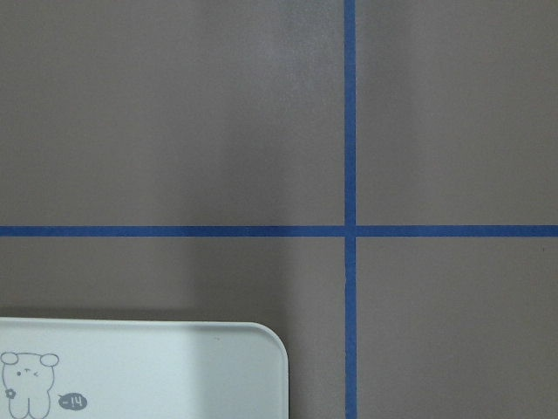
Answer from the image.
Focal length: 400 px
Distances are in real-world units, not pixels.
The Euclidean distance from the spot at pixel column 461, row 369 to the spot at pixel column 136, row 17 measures 17.4 inches.
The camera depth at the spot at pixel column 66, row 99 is 15.4 inches.
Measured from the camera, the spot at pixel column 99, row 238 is 15.1 inches away.
